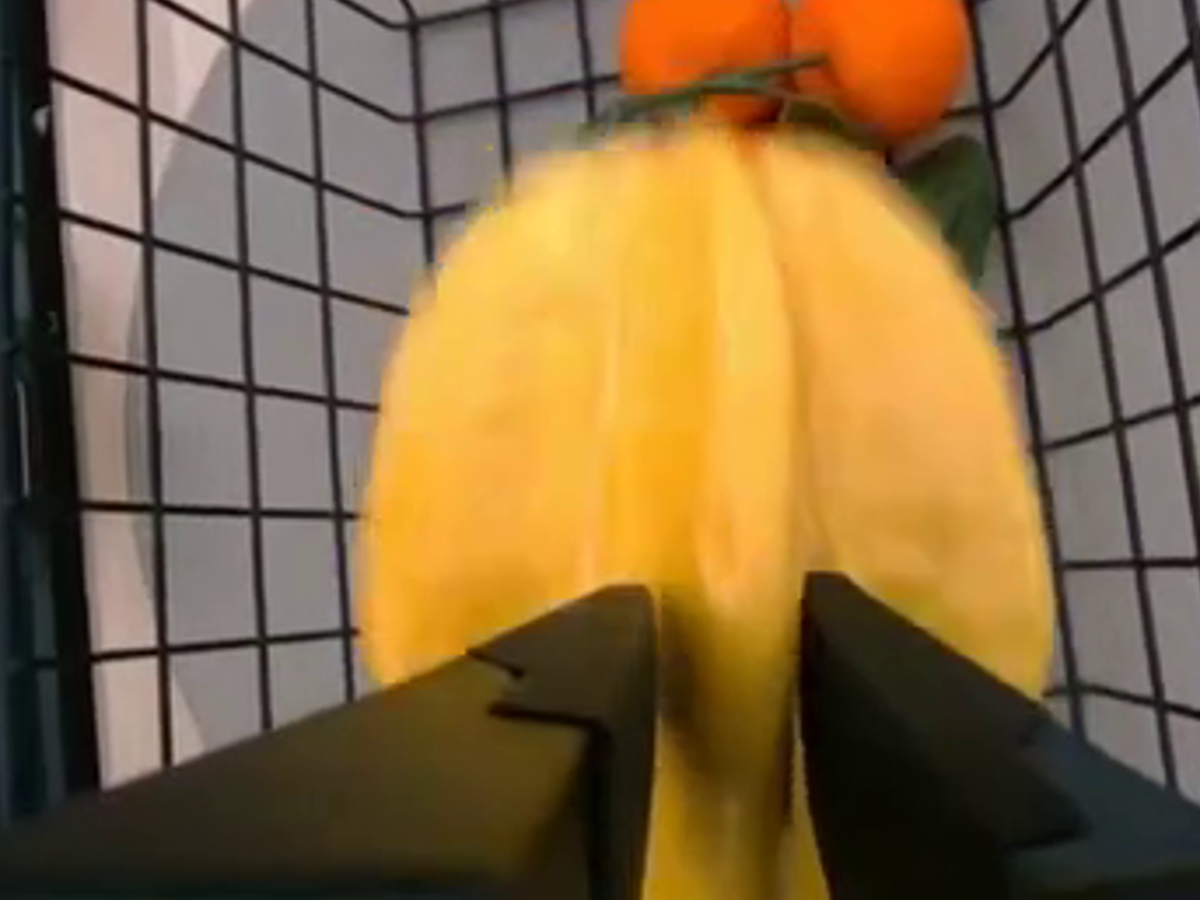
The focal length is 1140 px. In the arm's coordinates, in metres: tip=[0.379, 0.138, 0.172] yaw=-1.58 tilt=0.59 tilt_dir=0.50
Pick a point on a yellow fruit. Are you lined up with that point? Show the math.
Yellow fruit: at (701, 604)
Spot straight below the gripper: (715, 638)
Offset right in the picture ≈ 0.001 m
Offset up in the picture ≈ 0.004 m
Picture right, in the arm's axes = (cos(yaw), sin(yaw)) = (cos(-1.58), sin(-1.58)) = (-0.009, -1.000)
Picture up, in the arm's axes = (-sin(yaw), cos(yaw)) = (1.000, -0.009)
Move = offset right × picture right + offset up × picture up = 0.001 × (-0.009, -1.000) + 0.004 × (1.000, -0.009) = (0.004, -0.001) m
New position = tip + move = (0.379, 0.138) + (0.004, -0.001) = (0.383, 0.137) m
Length of the move = √(0.004² + (-0.001)²) = 0.004 m
Lined up (within 0.02 m)? 0.004 < 0.02, so yes
